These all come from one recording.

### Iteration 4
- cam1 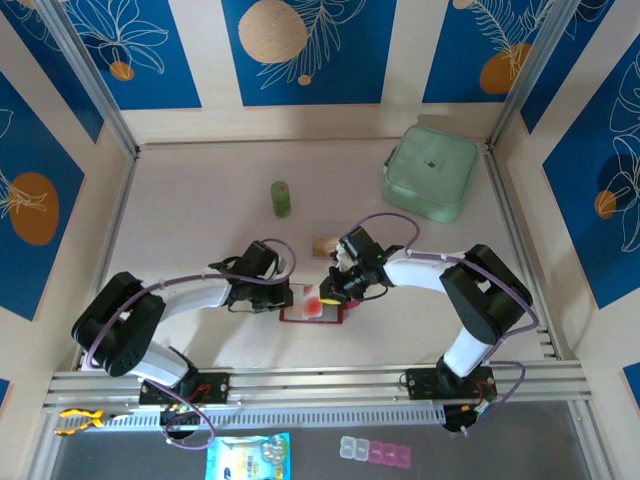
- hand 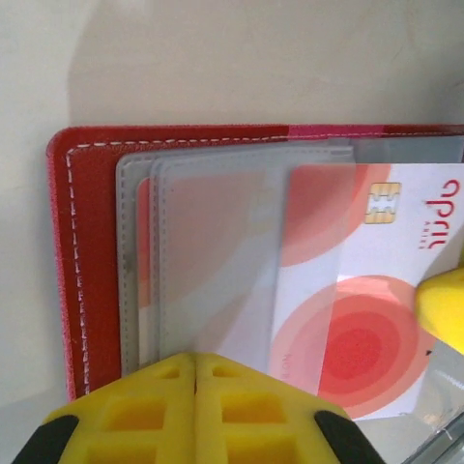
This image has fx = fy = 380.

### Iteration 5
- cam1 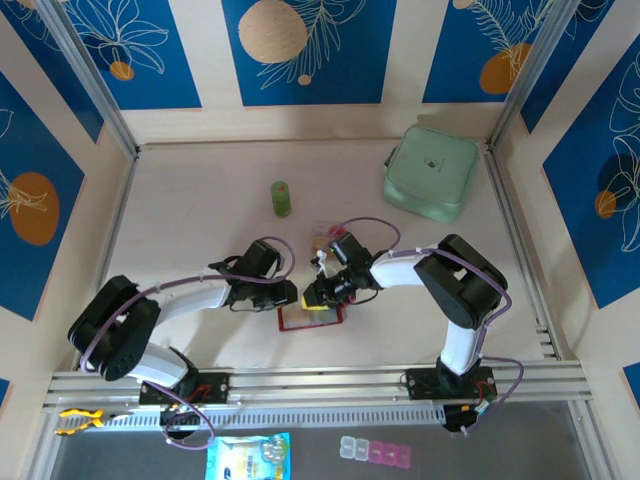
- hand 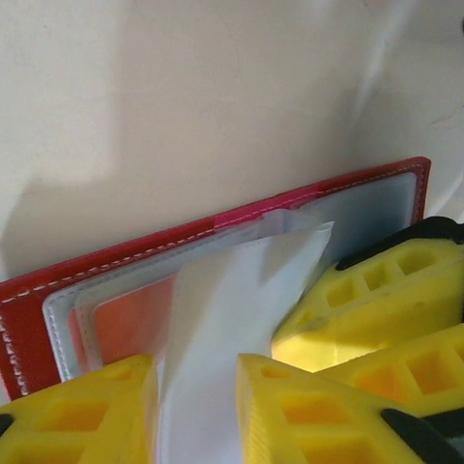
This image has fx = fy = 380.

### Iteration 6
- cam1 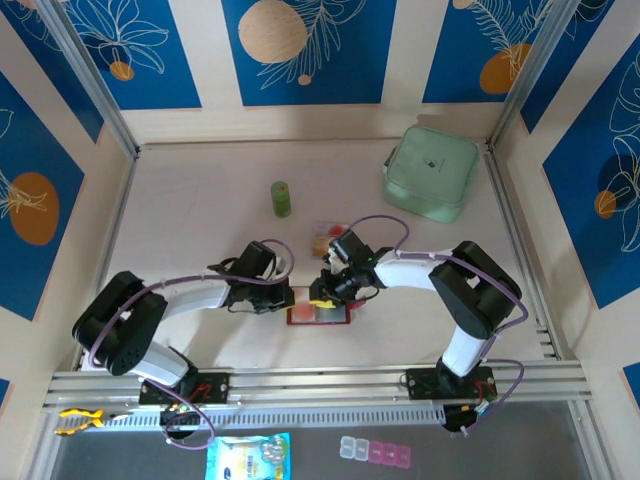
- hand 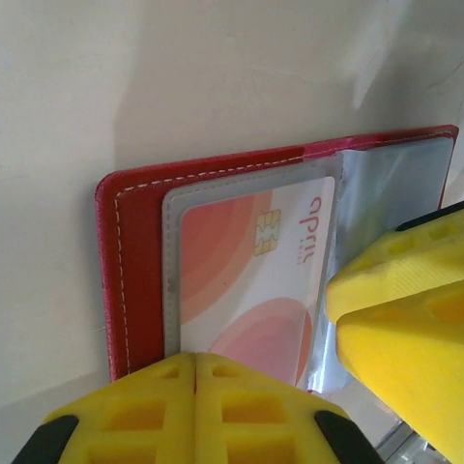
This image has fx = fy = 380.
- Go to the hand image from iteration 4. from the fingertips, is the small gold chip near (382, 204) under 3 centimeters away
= no
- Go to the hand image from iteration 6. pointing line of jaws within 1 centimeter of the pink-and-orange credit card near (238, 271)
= no
